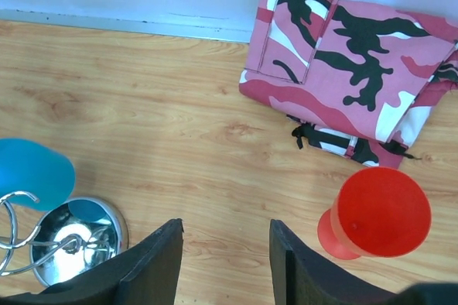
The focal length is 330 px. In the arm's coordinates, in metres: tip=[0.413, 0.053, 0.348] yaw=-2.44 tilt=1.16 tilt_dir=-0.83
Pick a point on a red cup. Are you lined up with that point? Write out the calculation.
Red cup: at (374, 224)
Spot straight below the gripper: (258, 265)
Offset right in the picture ~ 0.134 m
Offset up in the picture ~ 0.038 m
Picture right, in the arm's axes = (cos(yaw), sin(yaw)) = (cos(-2.44), sin(-2.44)) = (-0.764, -0.645)
Picture up, in the arm's axes = (-sin(yaw), cos(yaw)) = (0.645, -0.764)
Move = offset right * picture right + offset up * picture up = 0.134 * (-0.764, -0.645) + 0.038 * (0.645, -0.764) = (-0.078, -0.115) m
Goal = tip + move = (0.413, 0.053) + (-0.078, -0.115) = (0.335, -0.062) m
Distance to move = sqrt((-0.078)**2 + (-0.115)**2) = 0.139 m
Lined up (within 0.02 m)? 0.139 >= 0.02, so no
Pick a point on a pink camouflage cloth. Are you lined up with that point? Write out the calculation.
Pink camouflage cloth: at (356, 62)
Spot straight below the gripper: (258, 265)
Offset right in the picture ~ 0.134 m
Offset up in the picture ~ 0.245 m
Picture right, in the arm's axes = (cos(yaw), sin(yaw)) = (cos(-2.44), sin(-2.44)) = (-0.764, -0.645)
Picture up, in the arm's axes = (-sin(yaw), cos(yaw)) = (0.645, -0.764)
Move = offset right * picture right + offset up * picture up = 0.134 * (-0.764, -0.645) + 0.245 * (0.645, -0.764) = (0.056, -0.274) m
Goal = tip + move = (0.413, 0.053) + (0.056, -0.274) = (0.469, -0.221) m
Distance to move = sqrt(0.056**2 + (-0.274)**2) = 0.280 m
Lined up (within 0.02 m)? 0.280 >= 0.02, so no
